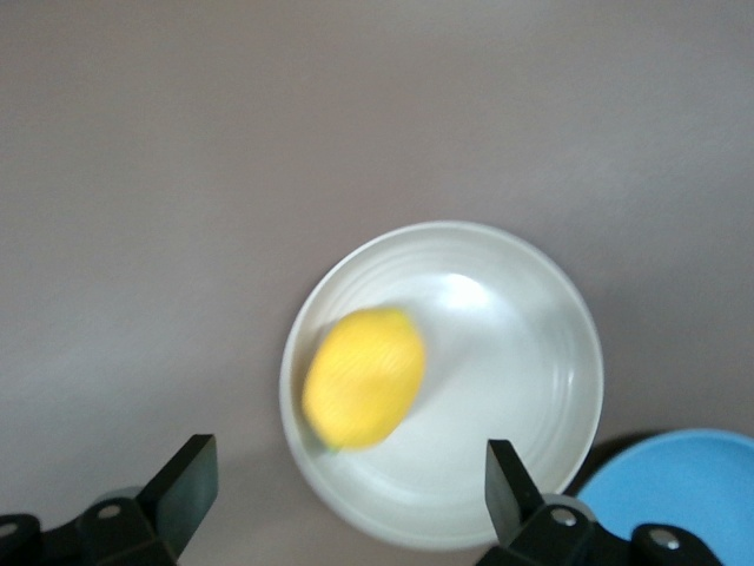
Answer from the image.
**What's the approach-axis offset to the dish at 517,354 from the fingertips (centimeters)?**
about 13.4cm

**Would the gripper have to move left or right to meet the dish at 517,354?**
right

